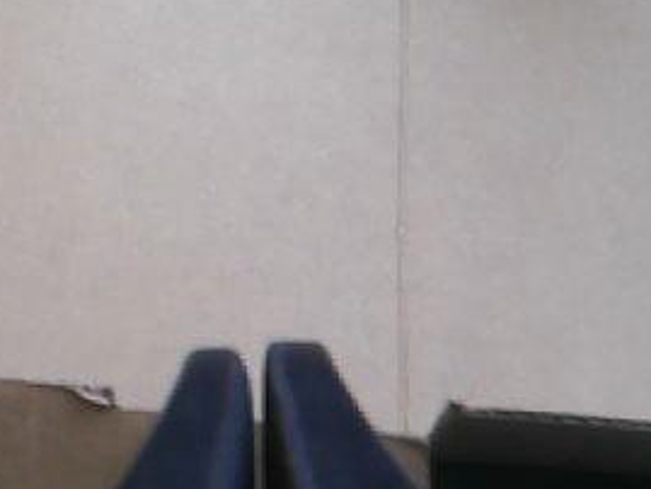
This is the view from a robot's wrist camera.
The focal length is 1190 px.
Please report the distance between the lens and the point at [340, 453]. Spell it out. Ten centimetres
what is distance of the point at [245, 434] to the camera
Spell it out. Ten centimetres
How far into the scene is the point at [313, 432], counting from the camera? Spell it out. Ten centimetres
